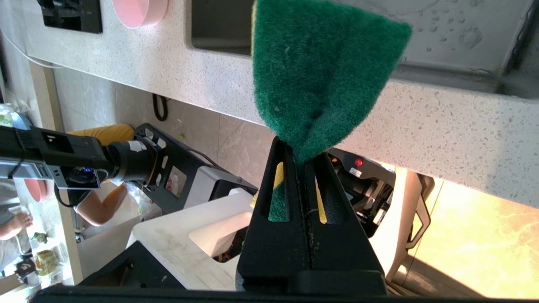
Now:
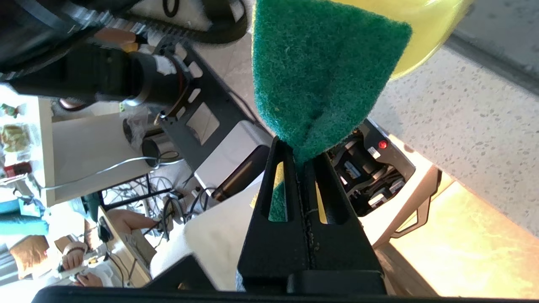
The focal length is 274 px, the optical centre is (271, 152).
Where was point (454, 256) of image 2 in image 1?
[483, 250]
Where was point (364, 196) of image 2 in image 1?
[369, 218]
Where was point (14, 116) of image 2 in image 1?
[45, 241]
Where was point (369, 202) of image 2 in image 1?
[374, 220]
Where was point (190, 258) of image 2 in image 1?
[135, 247]
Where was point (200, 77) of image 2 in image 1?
[165, 147]
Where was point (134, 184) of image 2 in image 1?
hidden
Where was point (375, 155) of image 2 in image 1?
[358, 174]
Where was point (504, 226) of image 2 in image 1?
[512, 203]
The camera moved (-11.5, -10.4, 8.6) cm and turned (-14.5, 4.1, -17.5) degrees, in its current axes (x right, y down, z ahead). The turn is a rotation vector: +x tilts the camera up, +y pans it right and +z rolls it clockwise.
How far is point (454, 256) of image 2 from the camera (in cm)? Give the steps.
In image 1: (483, 250)
Lens distortion: small
With the camera's turn undone = (483, 250) rotated by (14.5, -4.1, 17.5) degrees = (415, 224)
Shift in x = 415 - 454 = -39 px
Pixels from centre = 415 - 271 = 144 px
Depth = (focal length * move right - pixels from centre * move ahead) / shift = (274 * (-11.5) - 144 * 8.6) / (-39) = (-3151 - 1238.4) / (-39) = -4389.4 / (-39) = 112.5 cm
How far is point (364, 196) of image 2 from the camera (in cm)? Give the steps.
In image 1: (369, 218)
Lens distortion: small
With the camera's turn undone = (369, 218) rotated by (14.5, -4.1, 17.5) degrees = (332, 170)
Shift in x = 332 - 364 = -32 px
Pixels from centre = 332 - 271 = 61 px
Depth = (focal length * move right - pixels from centre * move ahead) / shift = (274 * (-11.5) - 61 * 8.6) / (-32) = (-3151 - 524.6) / (-32) = -3675.6 / (-32) = 114.9 cm
